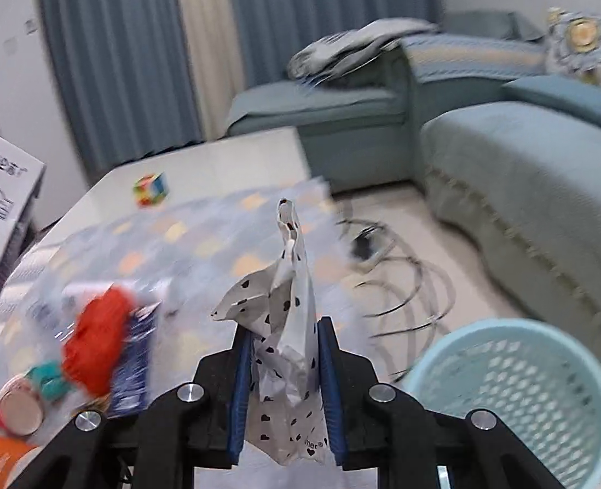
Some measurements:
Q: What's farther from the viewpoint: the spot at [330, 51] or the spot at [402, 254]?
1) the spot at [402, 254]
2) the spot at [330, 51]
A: 2
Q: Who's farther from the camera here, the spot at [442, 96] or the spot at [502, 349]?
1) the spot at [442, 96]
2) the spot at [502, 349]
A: 1
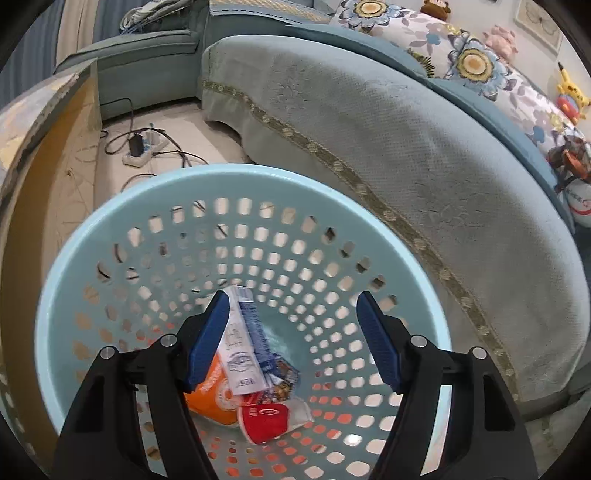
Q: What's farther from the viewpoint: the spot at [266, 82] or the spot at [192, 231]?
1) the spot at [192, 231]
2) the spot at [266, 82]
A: 2
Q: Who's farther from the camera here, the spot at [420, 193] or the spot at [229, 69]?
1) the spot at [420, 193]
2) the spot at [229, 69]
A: 2
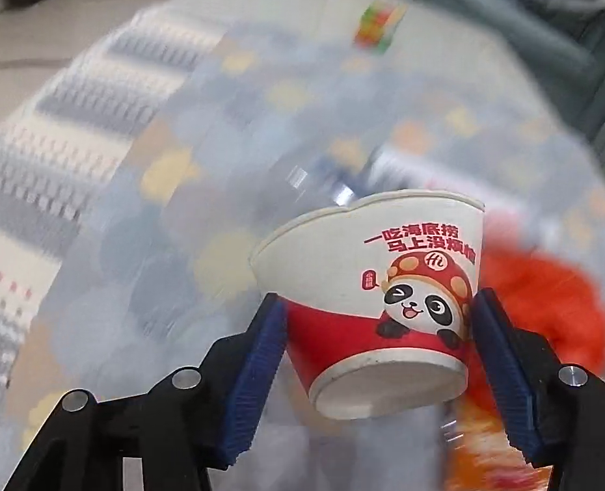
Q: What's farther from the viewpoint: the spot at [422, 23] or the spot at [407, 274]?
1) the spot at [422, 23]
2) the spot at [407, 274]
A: 1
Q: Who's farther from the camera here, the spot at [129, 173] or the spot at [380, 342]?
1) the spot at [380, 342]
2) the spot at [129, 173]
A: 2
